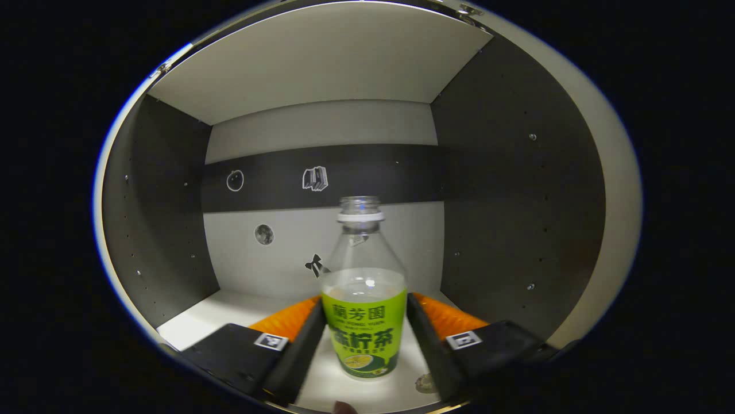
Query: Tell me the distance from the viewpoint to the spot at pixel (256,250). (Unit: metres) A rough figure will do. Just the number.
Result: 0.29
Query: Tell me the distance from the viewpoint to the green-labelled bottle located at (363,298). (Unit: metres) A rough figure will do. Just the number.
Result: 0.10
Query: Tell me the distance from the viewpoint to the spot at pixel (290,108). (Unit: metres) A rough figure will do. Just the number.
Result: 0.29
Query: Tell me the distance from the viewpoint to the spot at pixel (294,225). (Unit: metres) A rough figure will do. Just the number.
Result: 0.30
Query: Tell me the distance from the viewpoint to the spot at pixel (317,308). (Unit: metres) A rough figure will do. Just the number.
Result: 0.11
Query: Tell me the distance from the viewpoint to the spot at pixel (305,340). (Unit: metres) A rough figure will do. Just the number.
Result: 0.07
